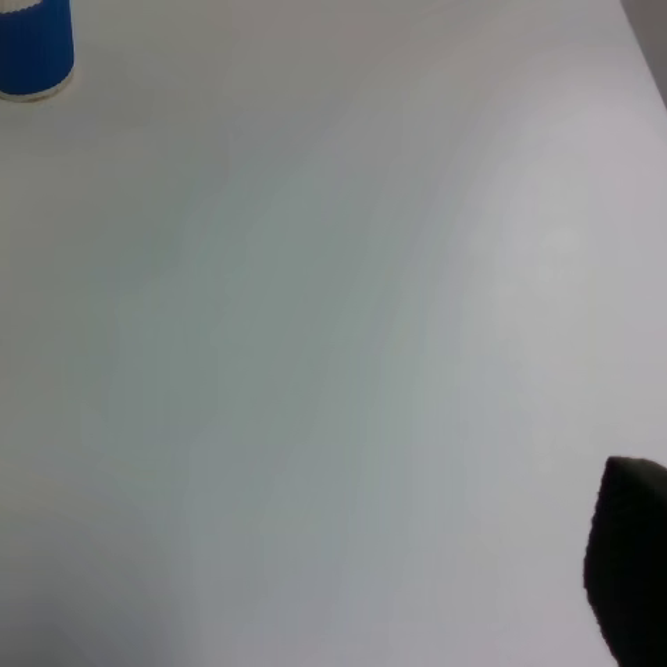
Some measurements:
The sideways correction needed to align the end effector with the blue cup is 0.118 meters left.
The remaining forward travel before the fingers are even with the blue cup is 0.387 meters.
